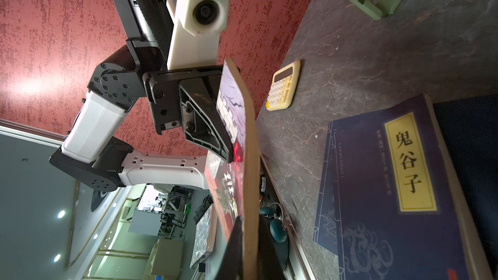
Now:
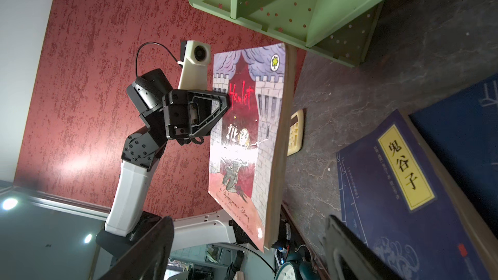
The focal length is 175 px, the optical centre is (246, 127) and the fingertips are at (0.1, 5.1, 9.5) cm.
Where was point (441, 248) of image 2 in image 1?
[423, 261]
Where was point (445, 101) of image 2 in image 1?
[484, 100]
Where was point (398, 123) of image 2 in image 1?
[417, 112]
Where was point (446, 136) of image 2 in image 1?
[471, 142]
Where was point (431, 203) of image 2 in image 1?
[429, 214]
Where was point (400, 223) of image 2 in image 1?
[384, 218]
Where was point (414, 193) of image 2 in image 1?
[412, 197]
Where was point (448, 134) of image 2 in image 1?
[475, 141]
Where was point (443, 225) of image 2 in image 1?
[435, 242]
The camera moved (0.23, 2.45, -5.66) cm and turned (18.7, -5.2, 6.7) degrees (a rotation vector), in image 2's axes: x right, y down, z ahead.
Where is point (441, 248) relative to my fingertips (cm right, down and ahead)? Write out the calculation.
In image 1: (423, 261)
Lens distortion: small
Corrected for the turn = (423, 261) rotated by (-18.7, 5.2, -6.7) degrees = (578, 381)
Disparity in x = 578 − 441 = 137 px
Pixels from centre = 578 − 246 = 332 px
Depth = (focal length × move right − pixels from centre × move ahead) / disparity = (175 × 0.23 − 332 × (-5.66)) / 137 = (40.25 − (-1879.12)) / 137 = 1919.37 / 137 = 14.0 cm
Right of the camera ≈ 15.6 cm
Down from the camera ≈ 9.1 cm
From the fingertips = (right, down, depth) − fingertips = (15.6, 9.1, 14.0) − (0.1, 5.1, 9.5) = (15.5, 4.0, 4.5) cm
Is that point where the fingertips would close? no
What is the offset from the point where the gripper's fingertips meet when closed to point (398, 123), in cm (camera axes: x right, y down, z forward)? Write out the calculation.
In image 1: (417, 112)
Lens distortion: small
Corrected for the turn = (417, 112) rotated by (-18.7, 5.2, -6.7) degrees = (453, 148)
Disparity in x = 453 − 398 = 55 px
Pixels from centre = 453 − 246 = 207 px
Depth = (focal length × move right − pixels from centre × move ahead) / disparity = (175 × 0.23 − 207 × (-5.66)) / 55 = (40.25 − (-1171.62)) / 55 = 1211.87 / 55 = 22.0 cm
Right of the camera = (x − centre x) × depth / focal length = (398 − 246) × 22.0 / 175 = 19.1 cm
Down from the camera = (y − centre y) × depth / focal length = (123 − 127) × 22.0 / 175 = -0.5 cm
From the fingertips = (right, down, depth) − fingertips = (19.1, -0.5, 22.0) − (0.1, 5.1, 9.5) = (19.0, -5.6, 12.5) cm
Is that point where the fingertips would close? no
